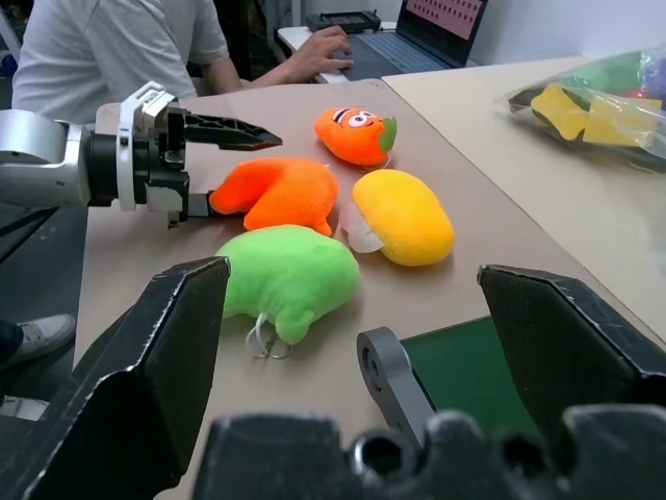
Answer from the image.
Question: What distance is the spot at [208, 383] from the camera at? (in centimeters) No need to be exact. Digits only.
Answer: 8

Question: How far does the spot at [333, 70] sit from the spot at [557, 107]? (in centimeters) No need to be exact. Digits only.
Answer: 55

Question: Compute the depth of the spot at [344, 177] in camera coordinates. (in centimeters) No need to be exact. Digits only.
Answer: 43

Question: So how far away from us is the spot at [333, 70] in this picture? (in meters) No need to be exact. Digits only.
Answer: 0.91

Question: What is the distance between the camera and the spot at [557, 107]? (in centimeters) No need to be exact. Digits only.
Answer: 47

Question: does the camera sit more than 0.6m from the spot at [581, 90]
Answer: No

